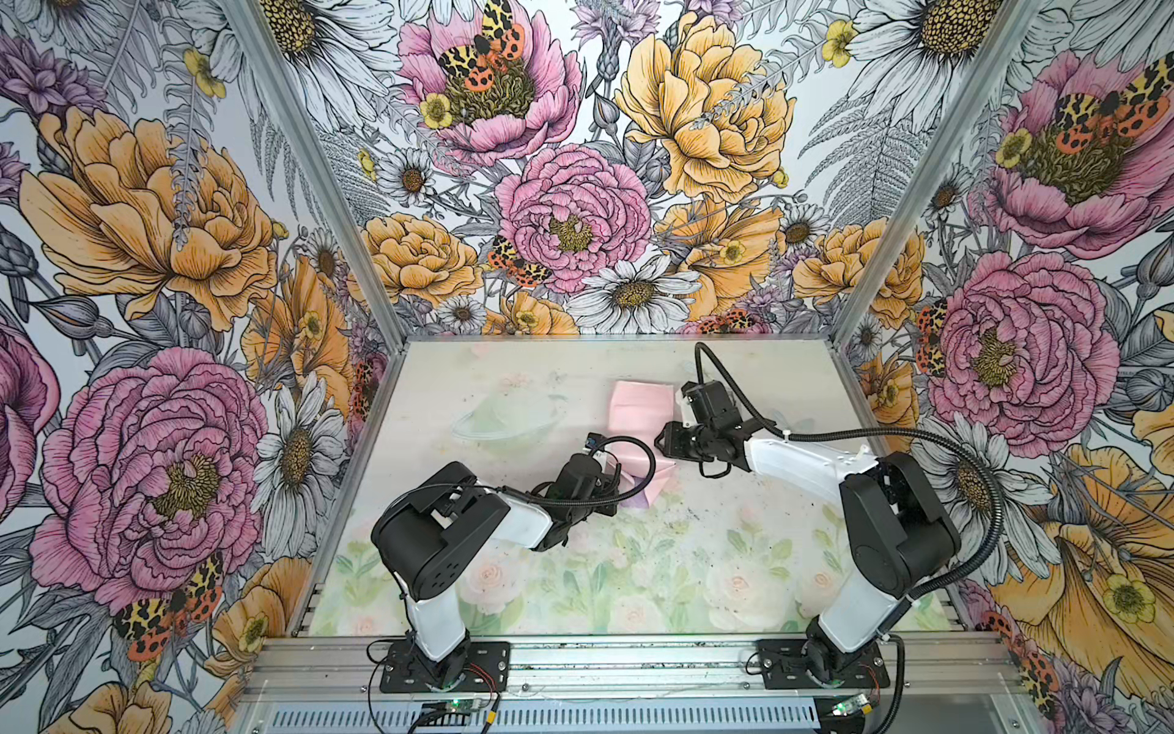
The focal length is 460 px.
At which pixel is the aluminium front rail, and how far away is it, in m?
(279, 669), 0.765 m
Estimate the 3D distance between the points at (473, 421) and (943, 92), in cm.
113.1
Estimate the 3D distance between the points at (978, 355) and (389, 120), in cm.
116.6
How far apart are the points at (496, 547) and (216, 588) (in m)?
0.42
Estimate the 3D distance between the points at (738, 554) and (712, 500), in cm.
11.6
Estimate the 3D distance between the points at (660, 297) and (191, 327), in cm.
92.0
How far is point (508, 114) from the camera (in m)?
0.87
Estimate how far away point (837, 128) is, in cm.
89.3
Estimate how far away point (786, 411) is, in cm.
109.7
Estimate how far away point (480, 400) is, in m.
1.13
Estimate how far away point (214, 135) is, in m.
0.69
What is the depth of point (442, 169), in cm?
94.6
